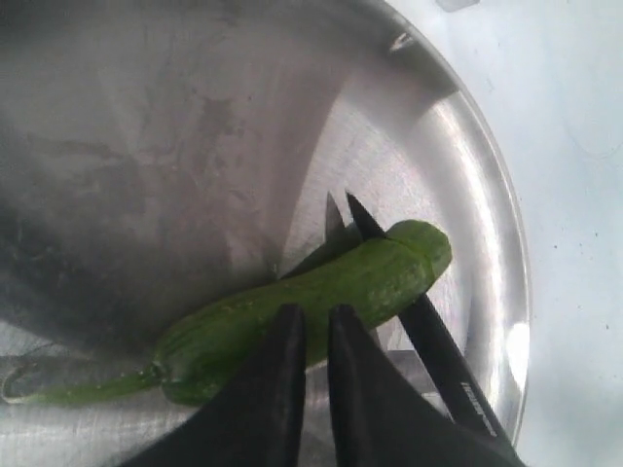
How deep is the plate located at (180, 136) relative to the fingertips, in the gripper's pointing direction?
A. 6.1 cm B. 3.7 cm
B
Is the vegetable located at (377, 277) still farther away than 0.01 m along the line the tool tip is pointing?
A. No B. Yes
B
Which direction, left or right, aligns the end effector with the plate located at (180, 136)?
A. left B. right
A
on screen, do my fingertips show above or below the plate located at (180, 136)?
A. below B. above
A
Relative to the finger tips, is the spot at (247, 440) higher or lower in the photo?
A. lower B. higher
A
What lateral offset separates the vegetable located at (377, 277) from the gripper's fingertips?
1.8 cm to the right
